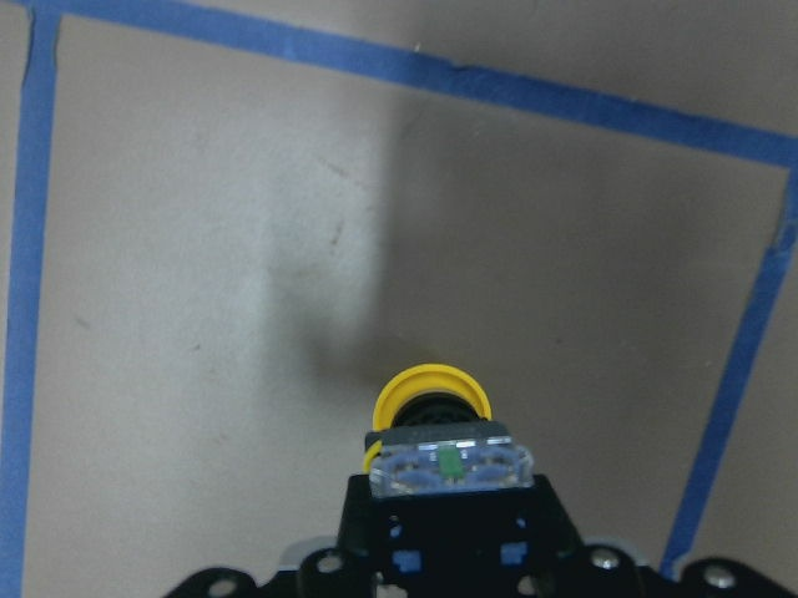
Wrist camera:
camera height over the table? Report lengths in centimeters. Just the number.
19.4
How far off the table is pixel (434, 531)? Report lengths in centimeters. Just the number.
8.8
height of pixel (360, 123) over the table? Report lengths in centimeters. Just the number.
0.0
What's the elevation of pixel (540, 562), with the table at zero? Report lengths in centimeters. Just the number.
9.4
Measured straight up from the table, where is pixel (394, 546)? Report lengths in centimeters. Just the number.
8.9
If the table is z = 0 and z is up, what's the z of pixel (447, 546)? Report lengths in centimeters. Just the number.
9.0
